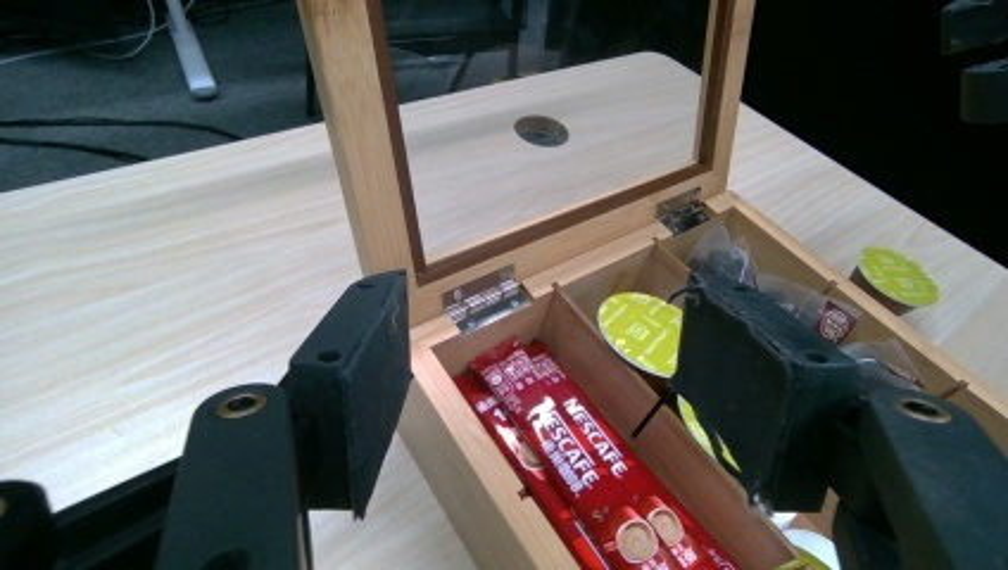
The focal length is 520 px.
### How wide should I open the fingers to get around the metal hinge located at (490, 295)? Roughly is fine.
20 millimetres

